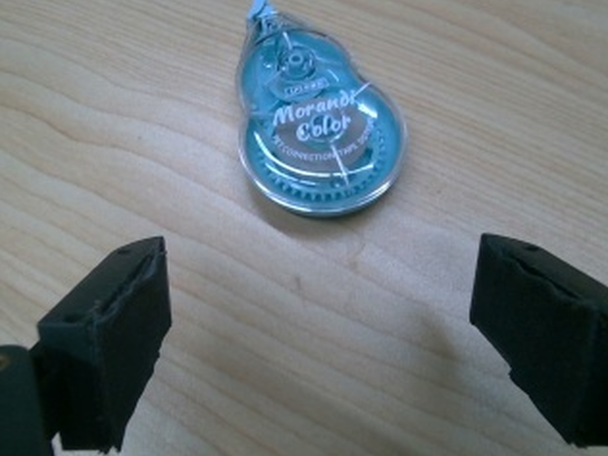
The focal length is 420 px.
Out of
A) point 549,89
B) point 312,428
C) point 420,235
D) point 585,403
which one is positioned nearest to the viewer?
point 585,403

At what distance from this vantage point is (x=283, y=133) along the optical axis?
126 millimetres

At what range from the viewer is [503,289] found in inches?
3.26

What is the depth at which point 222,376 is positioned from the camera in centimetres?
11.1

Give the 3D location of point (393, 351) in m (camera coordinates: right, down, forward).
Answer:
(0.024, 0.033, 0.114)

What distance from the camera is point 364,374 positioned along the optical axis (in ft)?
0.366

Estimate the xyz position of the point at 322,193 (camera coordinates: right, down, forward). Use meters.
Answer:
(0.005, -0.010, 0.123)

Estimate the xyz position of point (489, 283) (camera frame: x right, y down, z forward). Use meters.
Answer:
(0.038, 0.011, 0.087)

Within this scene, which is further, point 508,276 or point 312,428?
point 312,428

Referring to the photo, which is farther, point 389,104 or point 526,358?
point 389,104

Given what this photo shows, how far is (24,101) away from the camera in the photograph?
151 millimetres

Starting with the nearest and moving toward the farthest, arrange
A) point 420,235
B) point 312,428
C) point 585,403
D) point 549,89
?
1. point 585,403
2. point 312,428
3. point 420,235
4. point 549,89

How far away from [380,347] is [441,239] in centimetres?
3.8

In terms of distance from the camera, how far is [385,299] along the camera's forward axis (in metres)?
0.120

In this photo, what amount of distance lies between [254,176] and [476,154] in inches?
2.90

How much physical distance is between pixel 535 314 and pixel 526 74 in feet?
0.379

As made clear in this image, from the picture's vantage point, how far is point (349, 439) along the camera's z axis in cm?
10.5

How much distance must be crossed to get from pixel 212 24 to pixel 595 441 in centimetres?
17.5

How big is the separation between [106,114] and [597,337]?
0.154 metres

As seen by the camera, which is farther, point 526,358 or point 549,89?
point 549,89

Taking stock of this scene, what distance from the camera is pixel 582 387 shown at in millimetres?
65

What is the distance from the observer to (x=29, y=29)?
16.8 centimetres

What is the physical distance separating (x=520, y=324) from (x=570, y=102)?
0.356ft
